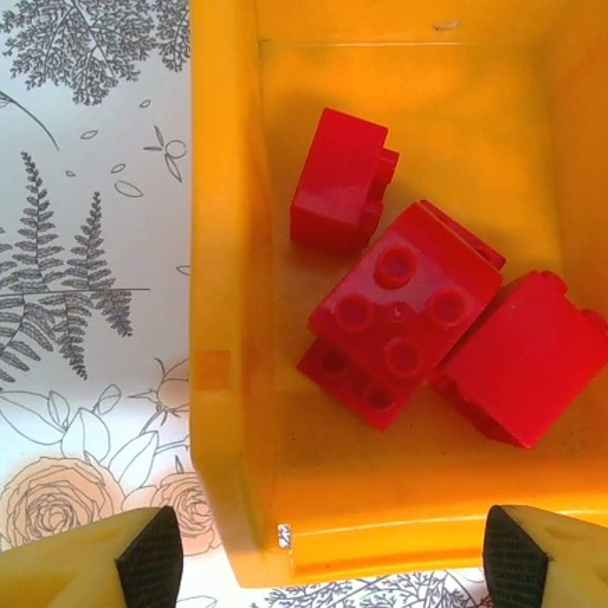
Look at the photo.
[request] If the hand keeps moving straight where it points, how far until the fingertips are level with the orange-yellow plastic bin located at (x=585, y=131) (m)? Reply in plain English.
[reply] Roughly 0.112 m ahead of the tips.
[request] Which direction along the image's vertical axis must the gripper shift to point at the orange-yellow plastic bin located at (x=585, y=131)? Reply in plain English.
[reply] Should be up.
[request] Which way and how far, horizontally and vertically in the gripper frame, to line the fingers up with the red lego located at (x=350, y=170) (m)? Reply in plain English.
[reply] The gripper should go 0.006 m to the right and 0.047 m up.
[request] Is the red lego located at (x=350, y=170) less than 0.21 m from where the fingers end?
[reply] Yes
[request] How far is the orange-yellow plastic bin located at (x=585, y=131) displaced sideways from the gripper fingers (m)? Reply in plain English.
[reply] 0.081 m to the right.
